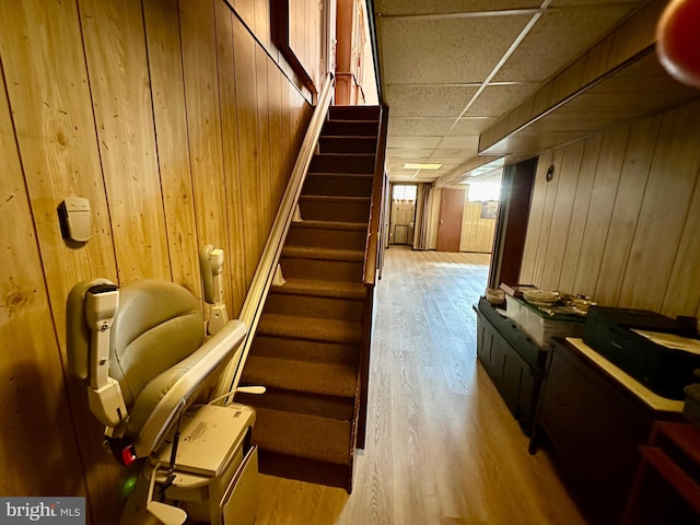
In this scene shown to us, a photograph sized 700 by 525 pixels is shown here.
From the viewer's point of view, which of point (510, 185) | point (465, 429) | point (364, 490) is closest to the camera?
point (364, 490)

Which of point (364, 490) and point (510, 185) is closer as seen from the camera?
point (364, 490)

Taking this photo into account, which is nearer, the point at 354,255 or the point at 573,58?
the point at 573,58

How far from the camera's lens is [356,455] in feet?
5.20

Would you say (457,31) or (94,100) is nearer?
(94,100)

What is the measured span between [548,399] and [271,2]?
289cm

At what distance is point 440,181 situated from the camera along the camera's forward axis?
23.3 feet

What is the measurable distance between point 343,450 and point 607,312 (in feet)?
4.73

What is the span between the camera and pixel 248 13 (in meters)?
1.56

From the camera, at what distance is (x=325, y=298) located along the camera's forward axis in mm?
1889

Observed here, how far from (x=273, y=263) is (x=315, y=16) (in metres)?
2.37

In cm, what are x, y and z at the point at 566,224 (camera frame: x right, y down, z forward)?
(178, -31, 234)

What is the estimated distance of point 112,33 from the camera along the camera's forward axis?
2.82 feet

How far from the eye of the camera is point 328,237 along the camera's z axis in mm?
2217

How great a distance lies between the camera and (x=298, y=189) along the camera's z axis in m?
2.26

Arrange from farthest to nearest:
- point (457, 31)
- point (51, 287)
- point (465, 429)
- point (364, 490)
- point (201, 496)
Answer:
point (465, 429), point (364, 490), point (457, 31), point (201, 496), point (51, 287)

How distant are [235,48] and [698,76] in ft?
5.69

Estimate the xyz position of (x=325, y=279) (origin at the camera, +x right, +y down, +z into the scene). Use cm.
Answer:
(-18, 12, 206)

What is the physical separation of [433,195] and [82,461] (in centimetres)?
859

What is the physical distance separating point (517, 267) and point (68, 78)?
12.0ft

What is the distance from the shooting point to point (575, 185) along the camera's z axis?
7.34ft

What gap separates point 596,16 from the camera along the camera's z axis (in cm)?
107

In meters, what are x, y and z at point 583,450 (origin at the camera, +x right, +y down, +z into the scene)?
(1.06, 0.85, 1.28)
